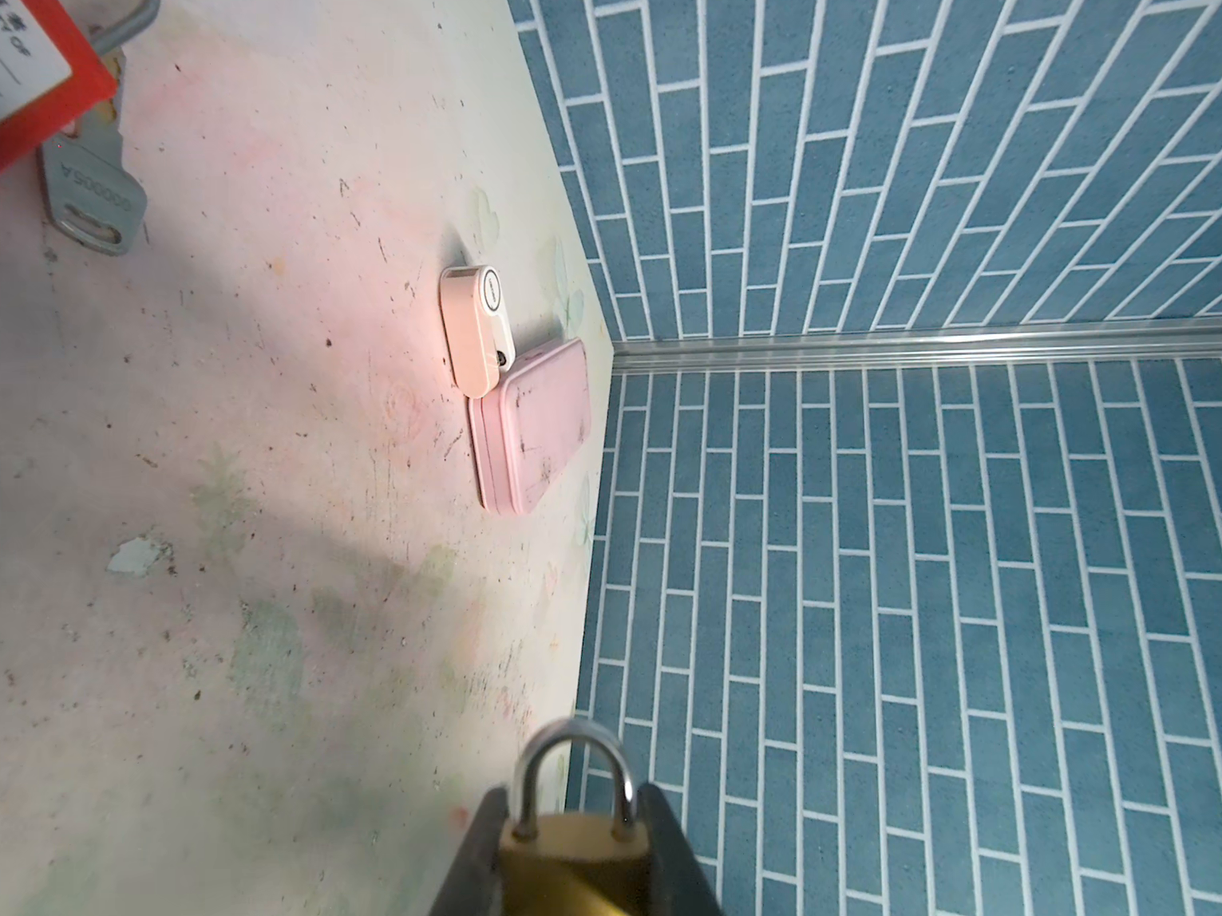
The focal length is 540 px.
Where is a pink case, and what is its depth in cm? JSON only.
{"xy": [532, 412], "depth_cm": 36.7}
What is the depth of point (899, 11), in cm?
38.3
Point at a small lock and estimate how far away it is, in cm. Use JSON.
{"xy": [575, 861], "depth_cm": 7.1}
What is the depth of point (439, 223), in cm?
30.2
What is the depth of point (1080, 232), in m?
0.530
